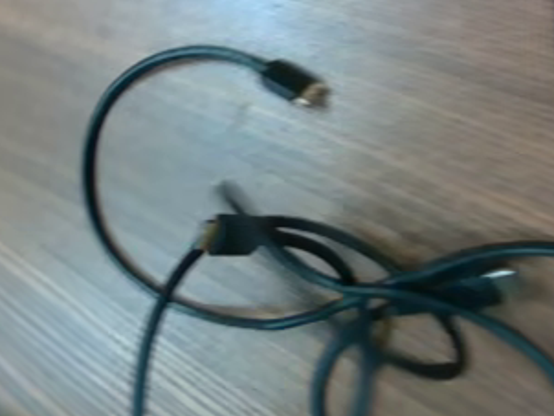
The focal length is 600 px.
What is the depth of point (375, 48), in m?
0.254
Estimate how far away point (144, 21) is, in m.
0.318
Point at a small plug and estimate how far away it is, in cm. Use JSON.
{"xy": [288, 81], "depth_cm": 27.4}
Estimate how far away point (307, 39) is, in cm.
27.0
